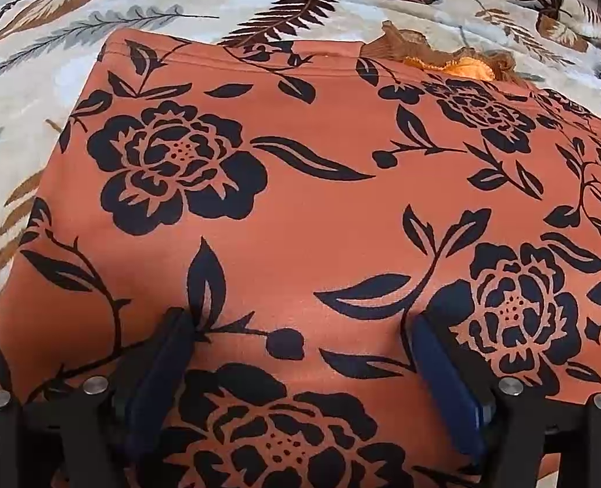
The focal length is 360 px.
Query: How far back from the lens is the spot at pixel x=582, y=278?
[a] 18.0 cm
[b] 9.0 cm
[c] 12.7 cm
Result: c
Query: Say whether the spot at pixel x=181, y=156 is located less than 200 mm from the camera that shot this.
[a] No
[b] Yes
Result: b
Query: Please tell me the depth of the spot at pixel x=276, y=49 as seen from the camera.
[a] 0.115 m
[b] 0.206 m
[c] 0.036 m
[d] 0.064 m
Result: b
